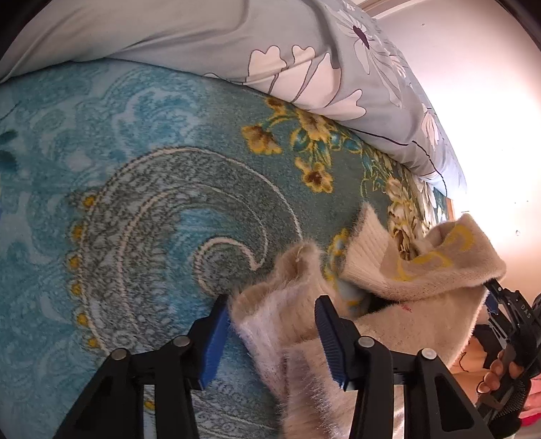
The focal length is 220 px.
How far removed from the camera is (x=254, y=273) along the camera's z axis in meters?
0.138

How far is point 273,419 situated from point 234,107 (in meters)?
0.246

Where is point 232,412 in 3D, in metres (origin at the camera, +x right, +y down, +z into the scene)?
(-0.026, 0.132, 0.106)

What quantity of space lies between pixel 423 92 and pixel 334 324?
3.003 ft

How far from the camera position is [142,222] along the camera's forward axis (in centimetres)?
10.2

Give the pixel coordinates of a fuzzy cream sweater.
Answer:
(429, 276)

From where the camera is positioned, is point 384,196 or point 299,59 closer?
point 299,59

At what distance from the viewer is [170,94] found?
0.119 meters

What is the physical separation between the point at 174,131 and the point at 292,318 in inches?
5.51

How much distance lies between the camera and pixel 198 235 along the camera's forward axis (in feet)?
0.396

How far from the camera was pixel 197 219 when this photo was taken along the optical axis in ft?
0.399

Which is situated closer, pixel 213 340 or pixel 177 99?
pixel 213 340

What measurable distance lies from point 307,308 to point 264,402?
8.3cm

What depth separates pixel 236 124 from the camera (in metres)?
0.147

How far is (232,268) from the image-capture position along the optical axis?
130mm

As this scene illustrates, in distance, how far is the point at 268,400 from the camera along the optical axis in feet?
0.402

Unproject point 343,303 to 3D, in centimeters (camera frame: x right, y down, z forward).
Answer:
(6.6, 7.5, 18.0)

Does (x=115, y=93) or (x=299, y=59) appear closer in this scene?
(x=115, y=93)
